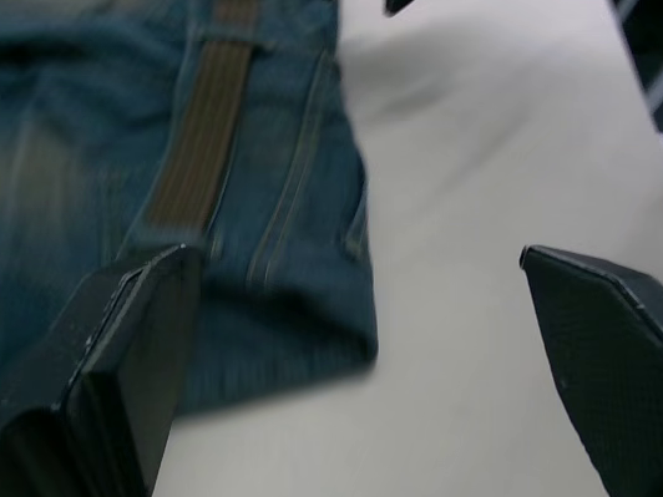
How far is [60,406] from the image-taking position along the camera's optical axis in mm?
53

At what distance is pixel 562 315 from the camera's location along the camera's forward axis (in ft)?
0.29

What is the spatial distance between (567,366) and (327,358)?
150 mm

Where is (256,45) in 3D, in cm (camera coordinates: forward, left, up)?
(31.1, 4.8, 12.8)

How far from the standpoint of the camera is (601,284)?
7.6 cm

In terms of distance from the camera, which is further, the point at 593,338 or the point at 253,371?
the point at 253,371

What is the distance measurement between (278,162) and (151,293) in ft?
0.72

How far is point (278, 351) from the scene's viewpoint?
0.22 meters

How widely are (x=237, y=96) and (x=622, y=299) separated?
257 mm

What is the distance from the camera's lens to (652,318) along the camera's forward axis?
6.7cm

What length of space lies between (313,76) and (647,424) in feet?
0.94

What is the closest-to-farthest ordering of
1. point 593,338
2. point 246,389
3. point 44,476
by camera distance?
point 44,476, point 593,338, point 246,389

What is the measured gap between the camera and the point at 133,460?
64mm

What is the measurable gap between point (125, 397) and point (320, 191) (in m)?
0.23

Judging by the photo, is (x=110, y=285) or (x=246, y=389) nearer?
(x=110, y=285)

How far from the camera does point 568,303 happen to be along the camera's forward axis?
8.5 centimetres

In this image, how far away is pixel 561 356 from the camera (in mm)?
88

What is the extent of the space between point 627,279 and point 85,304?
7.9 cm

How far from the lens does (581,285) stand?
0.08 meters

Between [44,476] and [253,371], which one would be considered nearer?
[44,476]

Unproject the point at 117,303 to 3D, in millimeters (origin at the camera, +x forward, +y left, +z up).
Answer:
(67, 30, -8)

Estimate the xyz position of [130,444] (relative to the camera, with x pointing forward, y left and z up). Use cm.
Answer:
(6.3, 2.6, -2.6)

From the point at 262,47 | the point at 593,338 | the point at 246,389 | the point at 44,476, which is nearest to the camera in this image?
the point at 44,476
